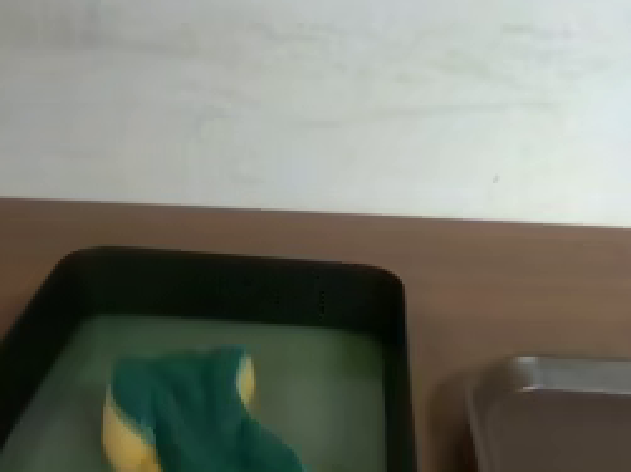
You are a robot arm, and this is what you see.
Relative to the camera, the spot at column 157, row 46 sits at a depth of 57.7 centimeters.
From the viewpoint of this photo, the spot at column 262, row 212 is 61.7 centimeters away.
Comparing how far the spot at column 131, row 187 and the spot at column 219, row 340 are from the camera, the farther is the spot at column 131, row 187.
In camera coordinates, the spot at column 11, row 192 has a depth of 61.9 centimeters.
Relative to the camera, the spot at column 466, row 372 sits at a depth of 43.7 centimeters.
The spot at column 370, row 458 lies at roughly 36.6 centimeters from the camera.
